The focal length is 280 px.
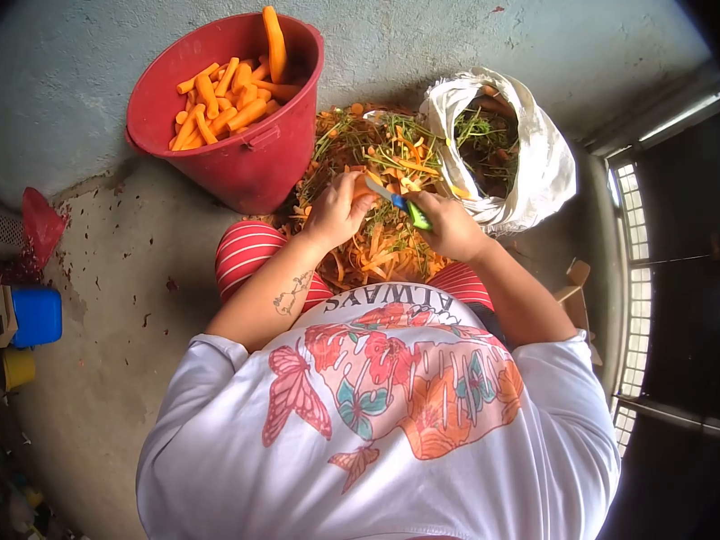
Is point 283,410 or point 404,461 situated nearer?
point 404,461

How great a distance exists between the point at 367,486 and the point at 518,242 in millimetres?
1144

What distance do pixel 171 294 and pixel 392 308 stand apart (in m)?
0.886

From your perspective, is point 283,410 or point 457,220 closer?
point 283,410

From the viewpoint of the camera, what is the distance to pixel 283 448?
0.178 metres

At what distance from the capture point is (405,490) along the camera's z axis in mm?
148

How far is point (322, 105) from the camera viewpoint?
36.14 inches

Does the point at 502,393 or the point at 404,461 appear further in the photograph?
the point at 502,393

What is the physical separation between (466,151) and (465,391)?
2.209ft

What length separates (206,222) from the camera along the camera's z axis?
3.000 feet

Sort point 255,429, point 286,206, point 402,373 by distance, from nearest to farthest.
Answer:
1. point 255,429
2. point 402,373
3. point 286,206

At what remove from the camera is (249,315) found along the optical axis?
352 millimetres

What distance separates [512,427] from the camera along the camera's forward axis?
170 mm

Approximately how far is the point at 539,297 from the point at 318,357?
0.977ft

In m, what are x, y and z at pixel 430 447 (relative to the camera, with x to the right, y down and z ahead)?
(0.056, 0.137, 0.178)

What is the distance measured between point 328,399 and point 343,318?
14.0cm

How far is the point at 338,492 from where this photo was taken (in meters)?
0.149

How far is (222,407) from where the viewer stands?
0.673ft

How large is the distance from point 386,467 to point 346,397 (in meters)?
0.075

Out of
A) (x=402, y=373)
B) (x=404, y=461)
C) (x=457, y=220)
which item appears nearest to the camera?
(x=404, y=461)

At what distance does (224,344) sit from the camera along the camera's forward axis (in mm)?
290

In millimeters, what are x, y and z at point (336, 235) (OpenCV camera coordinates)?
(-35, -52, 411)

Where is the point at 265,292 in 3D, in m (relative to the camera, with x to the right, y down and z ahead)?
(-0.130, 0.031, 0.364)
